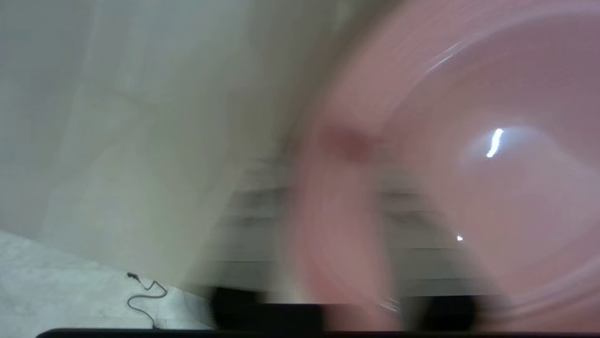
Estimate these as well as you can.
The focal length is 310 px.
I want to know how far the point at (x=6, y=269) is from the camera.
1.34 m
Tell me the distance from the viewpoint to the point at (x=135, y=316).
1.48 m
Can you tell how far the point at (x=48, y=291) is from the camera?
1.40 m
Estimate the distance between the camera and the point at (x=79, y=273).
1.34 m
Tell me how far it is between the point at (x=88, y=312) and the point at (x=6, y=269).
0.39 m
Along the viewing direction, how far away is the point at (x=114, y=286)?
1.39 m
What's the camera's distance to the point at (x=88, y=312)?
1.47 m
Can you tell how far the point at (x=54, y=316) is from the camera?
1.48 m
